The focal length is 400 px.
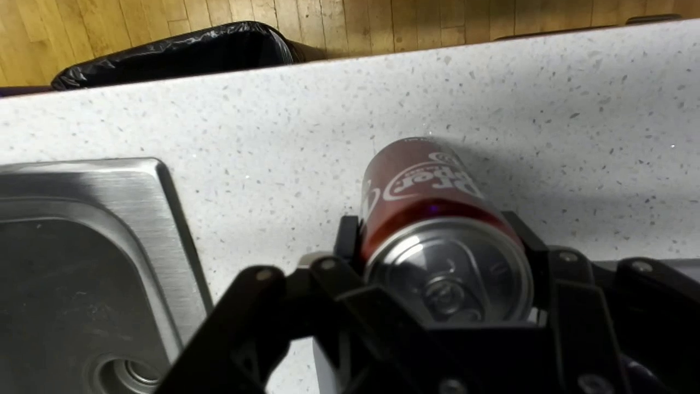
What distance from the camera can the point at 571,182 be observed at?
0.222 meters

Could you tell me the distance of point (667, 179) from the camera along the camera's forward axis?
21.6 centimetres

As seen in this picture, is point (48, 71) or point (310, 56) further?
point (48, 71)

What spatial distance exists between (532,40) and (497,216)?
115 mm

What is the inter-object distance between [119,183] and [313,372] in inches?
7.18

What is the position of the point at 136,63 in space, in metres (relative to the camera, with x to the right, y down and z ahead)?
(-0.339, -0.210, 0.629)

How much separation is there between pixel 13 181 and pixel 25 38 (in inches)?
49.51

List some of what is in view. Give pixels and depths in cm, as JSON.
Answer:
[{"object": "black bin bag", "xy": [180, 57], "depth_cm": 63.6}, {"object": "red can", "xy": [421, 189], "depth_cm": 14.2}]

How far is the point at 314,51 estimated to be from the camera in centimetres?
107.8

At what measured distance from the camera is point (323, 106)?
0.221 m

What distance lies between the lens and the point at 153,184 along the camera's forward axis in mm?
243

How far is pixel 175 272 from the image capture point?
0.875ft

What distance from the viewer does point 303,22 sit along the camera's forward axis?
3.459ft

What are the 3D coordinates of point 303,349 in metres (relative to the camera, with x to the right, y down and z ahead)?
(-0.035, 0.107, 0.282)

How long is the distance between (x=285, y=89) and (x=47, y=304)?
24.3cm

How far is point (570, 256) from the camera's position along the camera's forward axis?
126 mm

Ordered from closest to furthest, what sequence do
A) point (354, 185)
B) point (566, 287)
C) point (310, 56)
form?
point (566, 287), point (354, 185), point (310, 56)

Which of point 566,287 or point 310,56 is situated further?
point 310,56
